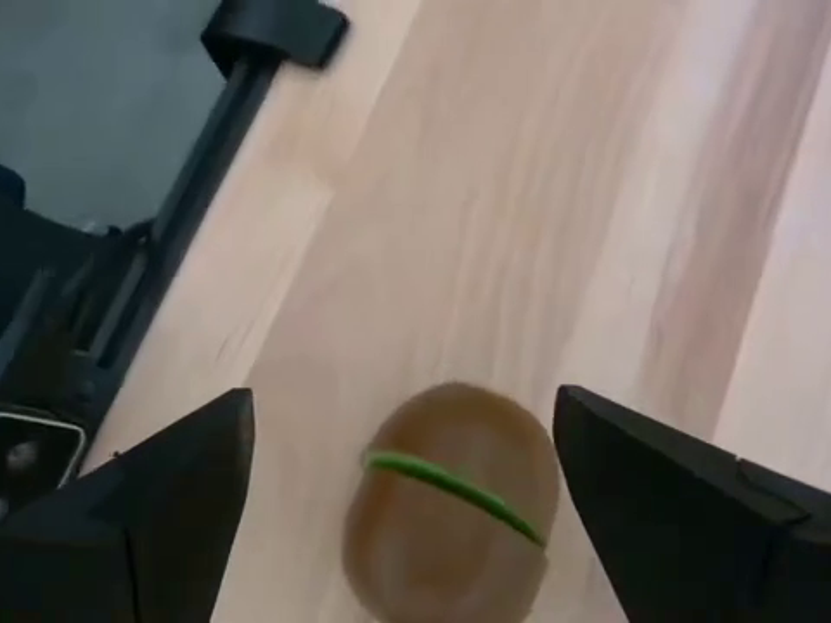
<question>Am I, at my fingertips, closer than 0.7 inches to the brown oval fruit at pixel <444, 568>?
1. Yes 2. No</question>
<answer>2.</answer>
